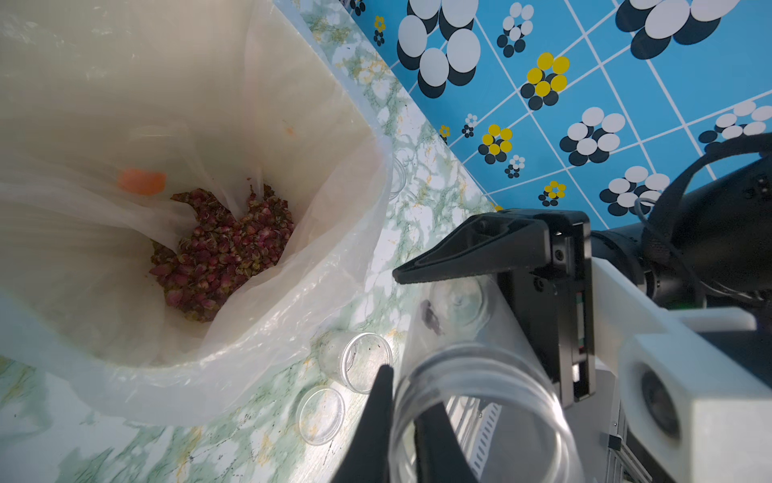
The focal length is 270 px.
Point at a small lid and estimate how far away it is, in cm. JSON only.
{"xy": [320, 408], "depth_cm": 39.1}
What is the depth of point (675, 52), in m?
0.421
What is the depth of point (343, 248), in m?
0.183
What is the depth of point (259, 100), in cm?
27.9
